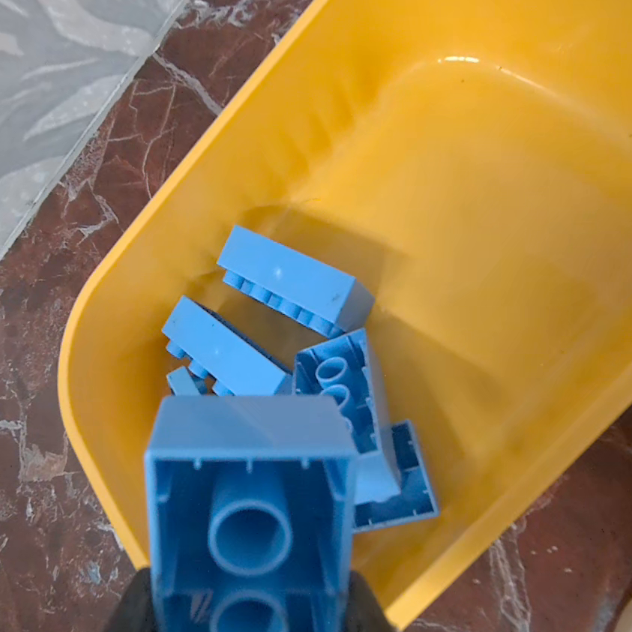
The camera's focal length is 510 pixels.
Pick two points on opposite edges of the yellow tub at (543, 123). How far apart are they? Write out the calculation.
Physical size ≈ 16.2 cm
Edge pixels: (253, 75), (611, 421)
Size in pixels = √((611 − 253)² + (421 − 75)²) = 498 px
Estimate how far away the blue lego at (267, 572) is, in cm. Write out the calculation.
Physical size ≈ 3.1 cm
Edge pixels: (151, 572), (348, 572)
Size in pixels = 348 − 151 = 197 px
Distance from the camera = focal length × physical size / size in pixels = 510 × 3.1 / 197 = 8.0 cm
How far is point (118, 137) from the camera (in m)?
0.332
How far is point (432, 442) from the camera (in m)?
0.199
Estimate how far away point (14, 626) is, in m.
0.271
